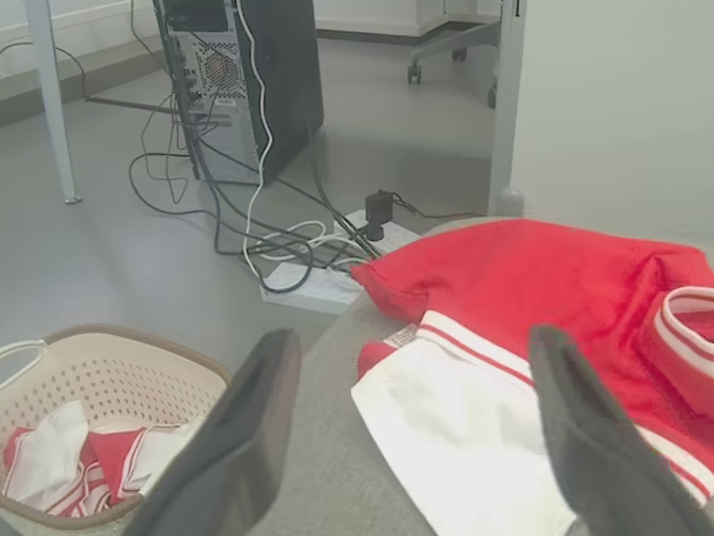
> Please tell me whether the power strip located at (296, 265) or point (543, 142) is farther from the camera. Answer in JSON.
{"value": "power strip located at (296, 265)"}
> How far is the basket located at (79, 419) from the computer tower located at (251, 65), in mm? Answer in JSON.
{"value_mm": 809}
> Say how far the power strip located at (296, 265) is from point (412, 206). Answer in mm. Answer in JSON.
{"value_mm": 282}
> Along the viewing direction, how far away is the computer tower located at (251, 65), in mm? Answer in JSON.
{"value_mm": 1274}
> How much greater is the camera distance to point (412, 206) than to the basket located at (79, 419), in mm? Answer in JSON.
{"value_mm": 485}
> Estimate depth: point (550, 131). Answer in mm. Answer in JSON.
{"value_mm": 732}
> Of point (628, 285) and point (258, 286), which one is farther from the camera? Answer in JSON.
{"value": "point (258, 286)"}
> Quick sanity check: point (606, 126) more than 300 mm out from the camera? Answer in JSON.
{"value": true}
